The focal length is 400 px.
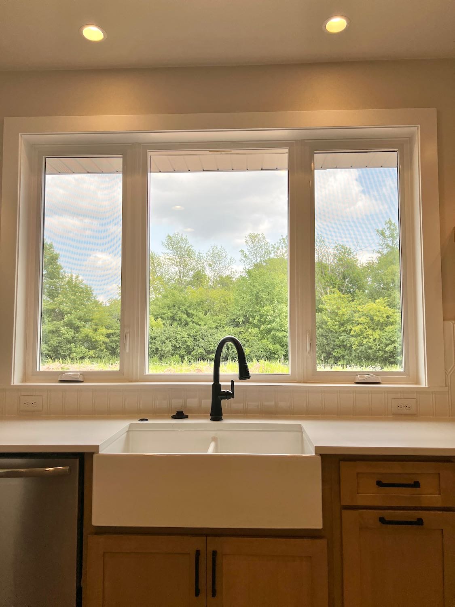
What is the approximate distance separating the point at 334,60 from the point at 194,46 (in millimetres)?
726

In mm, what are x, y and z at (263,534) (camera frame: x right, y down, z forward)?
(127, 814, 1401)

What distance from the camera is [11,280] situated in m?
2.10

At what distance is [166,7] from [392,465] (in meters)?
2.10

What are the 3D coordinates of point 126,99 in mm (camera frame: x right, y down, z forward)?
(-540, -1089, 2121)

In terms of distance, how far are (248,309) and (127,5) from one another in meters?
1.51

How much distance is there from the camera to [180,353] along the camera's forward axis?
2.19 m

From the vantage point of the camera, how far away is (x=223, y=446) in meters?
1.86

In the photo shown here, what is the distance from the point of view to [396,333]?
2123 mm

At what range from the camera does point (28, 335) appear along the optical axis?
218cm

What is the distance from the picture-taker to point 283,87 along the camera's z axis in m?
2.09

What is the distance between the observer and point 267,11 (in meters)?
1.76

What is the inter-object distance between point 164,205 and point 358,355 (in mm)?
1358

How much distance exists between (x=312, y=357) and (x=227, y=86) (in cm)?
151

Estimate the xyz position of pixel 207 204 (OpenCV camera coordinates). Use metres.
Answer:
(-0.12, -0.56, 2.27)

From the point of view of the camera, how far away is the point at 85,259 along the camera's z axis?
2.24m

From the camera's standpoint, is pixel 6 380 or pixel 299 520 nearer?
pixel 299 520

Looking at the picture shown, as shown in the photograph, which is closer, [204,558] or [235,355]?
[204,558]

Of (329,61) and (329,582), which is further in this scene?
(329,61)

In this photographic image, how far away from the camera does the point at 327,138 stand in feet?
7.19

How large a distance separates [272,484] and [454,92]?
6.95 ft
